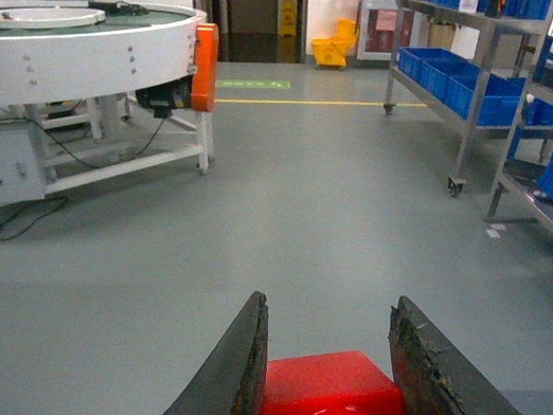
**distance camera the spot at pixel column 7, row 170
(Unit: cm) Return JSON.**
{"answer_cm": 178}

**Measure how far the red block at pixel column 334, row 403 and the spot at pixel column 7, row 170 are from each other. (Unit: cm) Return JSON.**
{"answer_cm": 205}

**Quick one: how much further out is the spot at pixel column 132, row 80 than the red block at pixel column 334, row 403? (Unit: cm) Return JSON.**
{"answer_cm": 173}

**Depth of the spot at pixel column 120, row 47 from the viewer? (Unit: cm) Return JSON.**
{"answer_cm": 173}

**What distance is the spot at pixel column 340, row 398 from the camera at? (Unit: cm) Return JSON.**
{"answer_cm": 8}

